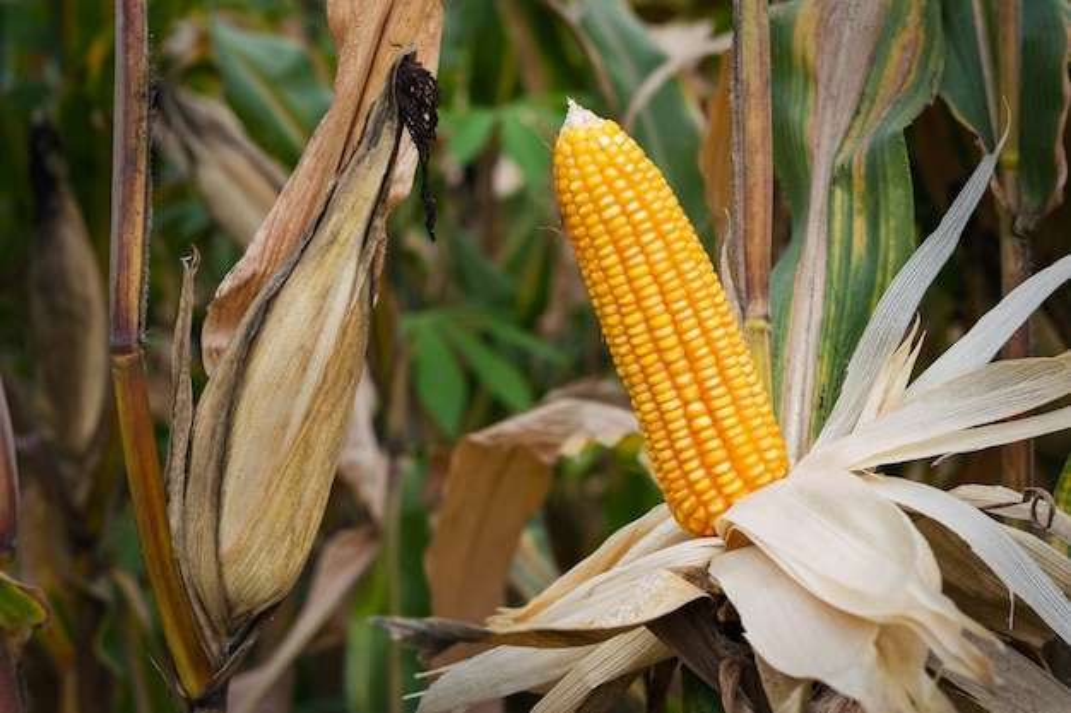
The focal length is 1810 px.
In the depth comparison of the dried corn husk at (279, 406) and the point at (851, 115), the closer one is the dried corn husk at (279, 406).
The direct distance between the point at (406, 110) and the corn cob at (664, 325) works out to 136 millimeters.
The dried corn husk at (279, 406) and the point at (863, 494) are 236 millimeters apart.
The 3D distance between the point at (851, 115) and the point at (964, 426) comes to 210 millimeters.
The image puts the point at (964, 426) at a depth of 733 millimeters.
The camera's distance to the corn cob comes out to 736 millimeters.
